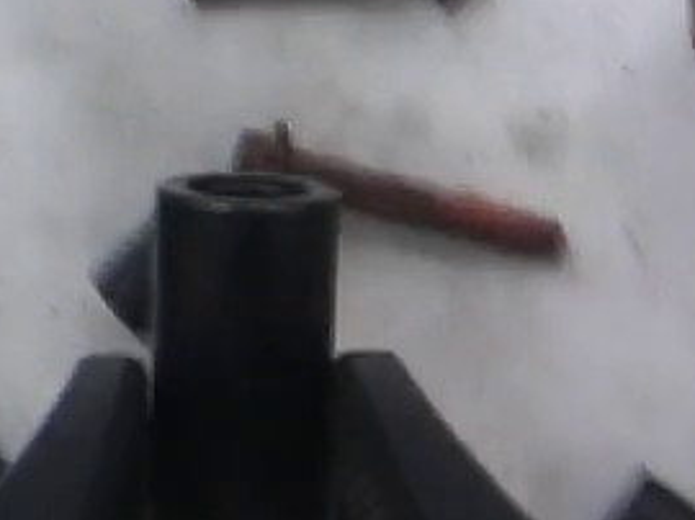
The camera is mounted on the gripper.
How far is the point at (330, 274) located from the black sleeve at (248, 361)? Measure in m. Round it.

0.01

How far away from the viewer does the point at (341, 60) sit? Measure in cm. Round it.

29

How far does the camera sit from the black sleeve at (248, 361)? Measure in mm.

114

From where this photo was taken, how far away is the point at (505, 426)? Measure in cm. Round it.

27

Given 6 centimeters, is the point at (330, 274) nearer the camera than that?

No.

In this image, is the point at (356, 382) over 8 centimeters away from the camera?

Yes.

